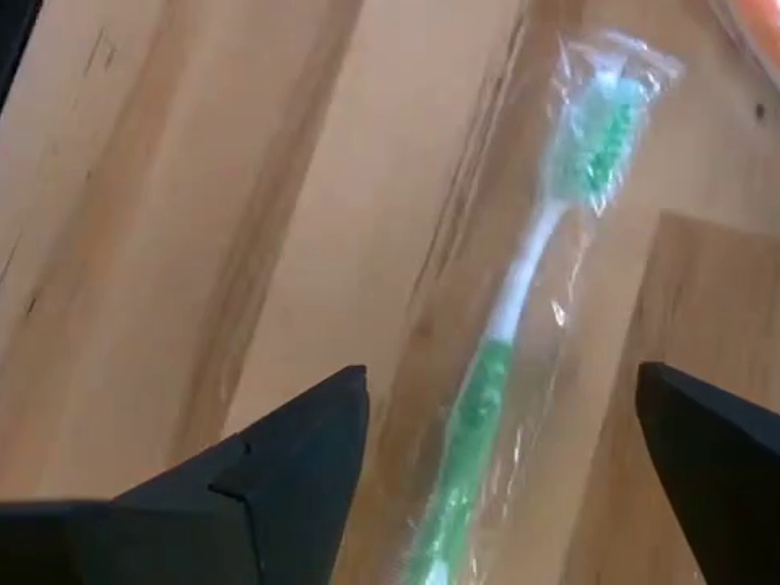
As the frame is displayed, does the handle at (472,433) sit down or up from the toothbrush at (602,121)?
down
The handle at (472,433) is fixed in place; which horizontal direction should the toothbrush at (602,121) be shifted to reach it?
left
Would the fingertips end up short of the toothbrush at (602,121) if the gripper moved forward exactly 0.06 m?
Nope
